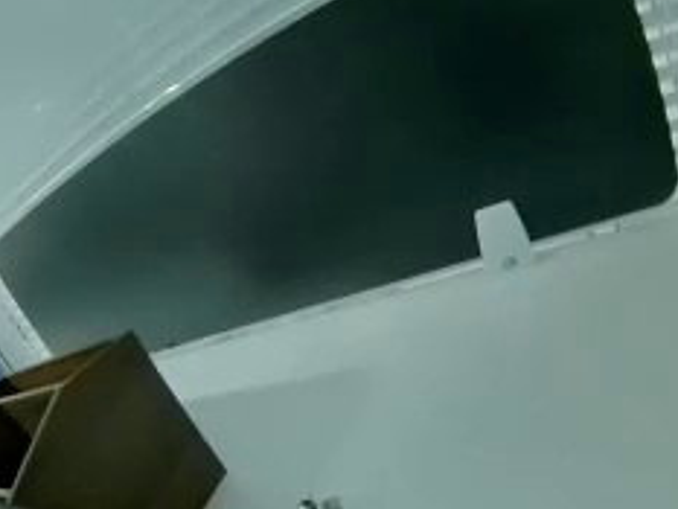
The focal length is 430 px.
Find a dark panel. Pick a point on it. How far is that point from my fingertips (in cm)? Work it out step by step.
Where the fingertips would meet: pixel (270, 501), depth ~ 10.7 cm
Dark panel: pixel (359, 126), depth ~ 36.0 cm
Ahead = object depth - fingertip depth = 36.0 - 10.7 = 25.3 cm
Right of the fingertips ~ 6.1 cm
Down from the fingertips ~ -20.1 cm
Total distance = sqrt(ahead**2 + right**2 + down**2) = sqrt(25.3**2 + 6.1**2 + (-20.1)**2) = 32.9 cm
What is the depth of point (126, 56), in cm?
39.4
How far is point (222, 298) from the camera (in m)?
0.489
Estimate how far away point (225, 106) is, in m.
0.384
